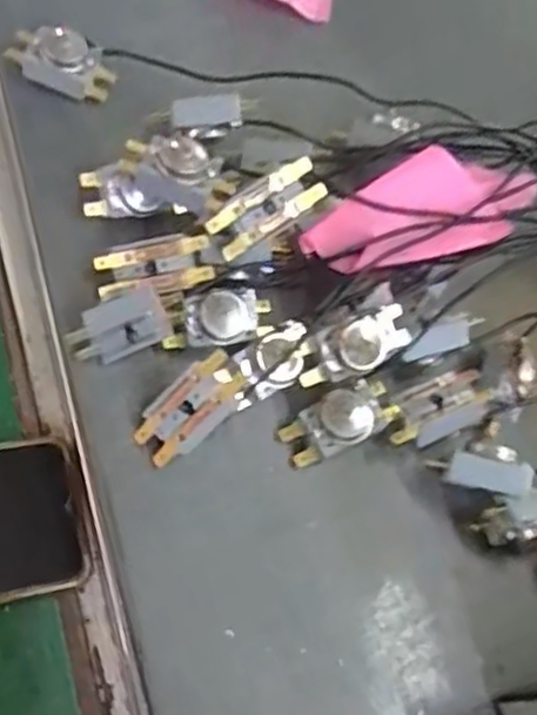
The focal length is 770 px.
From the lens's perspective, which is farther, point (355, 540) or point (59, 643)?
point (355, 540)

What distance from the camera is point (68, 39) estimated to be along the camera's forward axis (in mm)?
433

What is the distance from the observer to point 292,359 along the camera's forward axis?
38.3 centimetres

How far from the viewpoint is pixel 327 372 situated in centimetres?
38.7

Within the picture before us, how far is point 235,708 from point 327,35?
59.9 centimetres

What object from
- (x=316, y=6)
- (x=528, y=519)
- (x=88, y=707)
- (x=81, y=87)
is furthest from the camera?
(x=316, y=6)

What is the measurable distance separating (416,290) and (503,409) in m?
0.078

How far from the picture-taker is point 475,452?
38.7 cm

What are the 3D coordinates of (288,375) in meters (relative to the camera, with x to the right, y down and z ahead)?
(0.009, 0.010, 0.385)

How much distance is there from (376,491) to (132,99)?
258mm

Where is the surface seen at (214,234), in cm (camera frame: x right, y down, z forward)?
(-2.8, -6.0, 39.0)

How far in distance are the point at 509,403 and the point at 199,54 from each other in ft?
0.982

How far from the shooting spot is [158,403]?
365 millimetres

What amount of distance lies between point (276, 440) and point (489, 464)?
0.103 metres

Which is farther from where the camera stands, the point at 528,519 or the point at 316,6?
the point at 316,6

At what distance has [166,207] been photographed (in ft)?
1.360

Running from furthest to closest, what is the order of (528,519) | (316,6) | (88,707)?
(316,6) > (528,519) > (88,707)

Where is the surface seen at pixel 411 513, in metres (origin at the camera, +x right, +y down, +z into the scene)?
(0.072, 0.081, 0.396)

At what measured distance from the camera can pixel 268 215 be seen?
0.393 m

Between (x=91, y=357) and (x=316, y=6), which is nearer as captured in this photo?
(x=91, y=357)

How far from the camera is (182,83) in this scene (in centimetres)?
43.9

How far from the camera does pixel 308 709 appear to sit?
13.15 inches

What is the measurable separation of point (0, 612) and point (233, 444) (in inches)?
5.46
